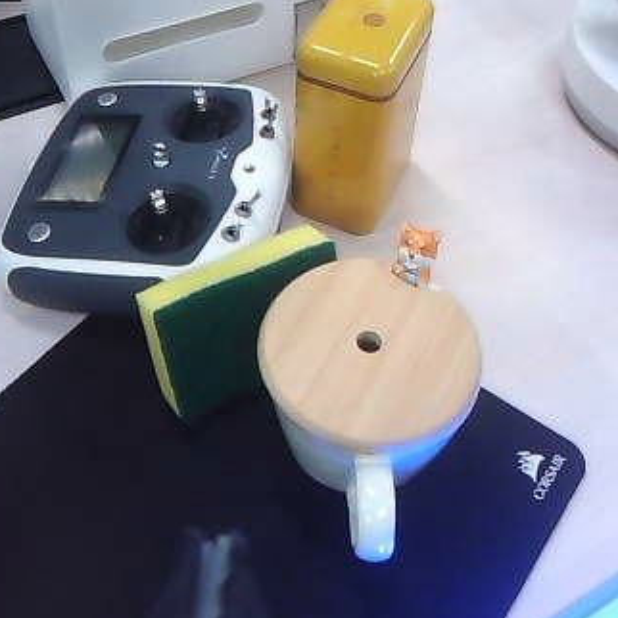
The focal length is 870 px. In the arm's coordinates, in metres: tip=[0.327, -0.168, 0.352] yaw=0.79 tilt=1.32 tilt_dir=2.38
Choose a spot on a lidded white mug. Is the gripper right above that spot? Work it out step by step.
Lidded white mug: at (369, 361)
Where the gripper would land: below the picture
Gap right in the picture ≈ 0.034 m
Gap up in the picture ≈ 0.197 m
Picture right, in the arm's axes = (cos(yaw), sin(yaw)) = (cos(0.79), sin(0.79)) = (0.704, 0.710)
Picture up, in the arm's axes = (-sin(yaw), cos(yaw)) = (-0.710, 0.704)
Move = gap right × picture right + gap up × picture up = 0.034 × (0.704, 0.710) + 0.197 × (-0.710, 0.704) = (-0.116, 0.163) m
Goal = tip + move = (0.327, -0.168) + (-0.116, 0.163) = (0.211, -0.005) m
Distance to move = √((-0.116)² + 0.163²) = 0.200 m
Lined up (within 0.02 m)? 0.200 ≥ 0.02, so no
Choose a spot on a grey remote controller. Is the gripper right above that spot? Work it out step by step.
Grey remote controller: at (150, 190)
Where the gripper would land: below the picture
Gap right in the picture ≈ -0.088 m
Gap up in the picture ≈ 0.329 m
Picture right, in the arm's axes = (cos(yaw), sin(yaw)) = (cos(0.79), sin(0.79)) = (0.704, 0.710)
Picture up, in the arm's axes = (-sin(yaw), cos(yaw)) = (-0.710, 0.704)
Move = gap right × picture right + gap up × picture up = -0.088 × (0.704, 0.710) + 0.329 × (-0.710, 0.704) = (-0.296, 0.169) m
Goal = tip + move = (0.327, -0.168) + (-0.296, 0.169) = (0.031, 0.001) m
Distance to move = √((-0.296)² + 0.169²) = 0.341 m
Lined up (within 0.02 m)? 0.341 ≥ 0.02, so no
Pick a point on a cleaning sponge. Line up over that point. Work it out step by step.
Cleaning sponge: at (235, 317)
Where the gripper would land: below the picture
Gap right in the picture ≈ -0.031 m
Gap up in the picture ≈ 0.239 m
Picture right, in the arm's axes = (cos(yaw), sin(yaw)) = (cos(0.79), sin(0.79)) = (0.704, 0.710)
Picture up, in the arm's axes = (-sin(yaw), cos(yaw)) = (-0.710, 0.704)
Move = gap right × picture right + gap up × picture up = -0.031 × (0.704, 0.710) + 0.239 × (-0.710, 0.704) = (-0.192, 0.146) m
Goal = tip + move = (0.327, -0.168) + (-0.192, 0.146) = (0.135, -0.022) m
Distance to move = √((-0.192)² + 0.146²) = 0.241 m
Lined up before the move (within 0.02 m)? 0.241 ≥ 0.02, so no
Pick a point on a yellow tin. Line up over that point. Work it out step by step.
Yellow tin: at (359, 123)
Where the gripper would land: below the picture
Gap right in the picture ≈ 0.033 m
Gap up in the picture ≈ 0.348 m
Picture right, in the arm's axes = (cos(yaw), sin(yaw)) = (cos(0.79), sin(0.79)) = (0.704, 0.710)
Picture up, in the arm's axes = (-sin(yaw), cos(yaw)) = (-0.710, 0.704)
Move = gap right × picture right + gap up × picture up = 0.033 × (0.704, 0.710) + 0.348 × (-0.710, 0.704) = (-0.224, 0.268) m
Goal = tip + move = (0.327, -0.168) + (-0.224, 0.268) = (0.103, 0.100) m
Distance to move = √((-0.224)² + 0.268²) = 0.349 m
Lined up before the move (within 0.02 m)? 0.349 ≥ 0.02, so no
